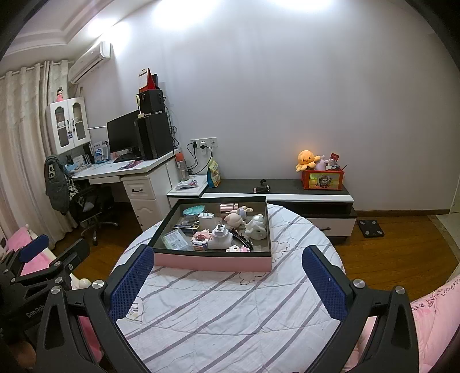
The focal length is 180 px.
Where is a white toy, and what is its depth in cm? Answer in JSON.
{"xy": [256, 231], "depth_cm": 41.9}
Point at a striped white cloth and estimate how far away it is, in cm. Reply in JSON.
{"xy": [201, 321], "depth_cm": 25.5}
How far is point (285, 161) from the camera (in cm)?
144.0
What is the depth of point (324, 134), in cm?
124.4
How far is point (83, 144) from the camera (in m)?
1.78
